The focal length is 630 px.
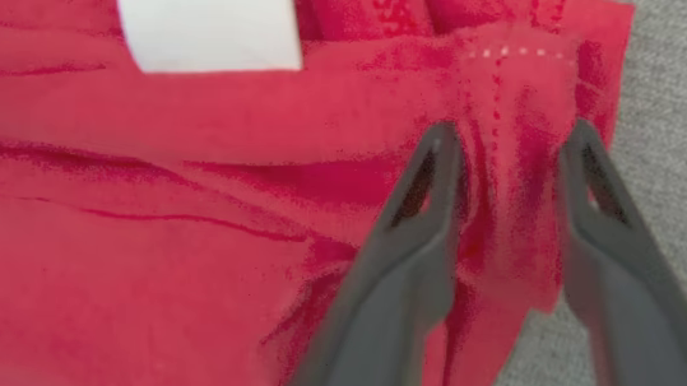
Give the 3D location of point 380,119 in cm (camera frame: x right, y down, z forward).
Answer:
(0.6, -1.2, 10.5)

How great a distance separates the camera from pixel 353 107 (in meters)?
0.105

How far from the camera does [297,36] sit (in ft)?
0.347

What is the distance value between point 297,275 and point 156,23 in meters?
0.053

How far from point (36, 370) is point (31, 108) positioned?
0.055 meters

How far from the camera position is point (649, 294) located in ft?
0.214

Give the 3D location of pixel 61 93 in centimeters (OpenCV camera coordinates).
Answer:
(-5.2, -1.9, 12.9)

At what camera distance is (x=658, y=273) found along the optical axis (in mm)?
68

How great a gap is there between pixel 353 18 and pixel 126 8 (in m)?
0.036

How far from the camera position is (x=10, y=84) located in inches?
5.35

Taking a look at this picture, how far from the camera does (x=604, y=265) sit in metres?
0.069

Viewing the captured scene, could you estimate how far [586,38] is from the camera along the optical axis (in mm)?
100

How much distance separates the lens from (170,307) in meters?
0.138

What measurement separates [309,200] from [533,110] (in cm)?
4.7

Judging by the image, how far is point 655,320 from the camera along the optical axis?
63mm

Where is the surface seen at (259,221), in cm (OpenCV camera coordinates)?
(-1.6, 0.5, 13.0)

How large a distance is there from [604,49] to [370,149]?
44 millimetres

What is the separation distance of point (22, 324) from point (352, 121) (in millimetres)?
88
